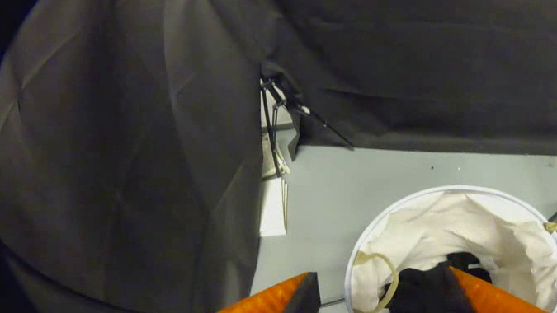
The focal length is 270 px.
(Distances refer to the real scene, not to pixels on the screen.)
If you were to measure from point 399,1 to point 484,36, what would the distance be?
0.910ft

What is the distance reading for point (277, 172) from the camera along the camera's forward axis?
1.246m

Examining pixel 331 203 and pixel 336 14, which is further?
pixel 331 203

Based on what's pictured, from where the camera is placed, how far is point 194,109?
76.6 centimetres

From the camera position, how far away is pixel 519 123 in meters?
0.676

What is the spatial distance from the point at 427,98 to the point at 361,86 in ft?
0.817

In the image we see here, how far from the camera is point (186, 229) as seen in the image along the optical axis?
2.542 ft

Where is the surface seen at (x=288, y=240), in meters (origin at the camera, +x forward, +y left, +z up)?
(1.090, -0.024, -0.404)

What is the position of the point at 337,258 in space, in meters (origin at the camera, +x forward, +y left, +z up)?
(0.970, -0.209, -0.465)

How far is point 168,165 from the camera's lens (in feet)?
2.358

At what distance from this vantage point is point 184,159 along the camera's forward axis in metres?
0.770

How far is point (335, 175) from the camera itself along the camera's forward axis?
1187mm

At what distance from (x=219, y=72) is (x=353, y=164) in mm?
758

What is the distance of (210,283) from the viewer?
843mm

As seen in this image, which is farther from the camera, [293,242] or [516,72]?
[293,242]

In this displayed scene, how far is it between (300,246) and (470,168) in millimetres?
878

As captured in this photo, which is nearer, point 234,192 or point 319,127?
point 234,192

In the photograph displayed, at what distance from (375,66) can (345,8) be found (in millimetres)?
258

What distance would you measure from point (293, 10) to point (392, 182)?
89.1cm

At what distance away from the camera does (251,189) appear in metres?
1.053

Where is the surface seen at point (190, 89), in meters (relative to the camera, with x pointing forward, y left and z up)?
(0.734, 0.276, 0.216)
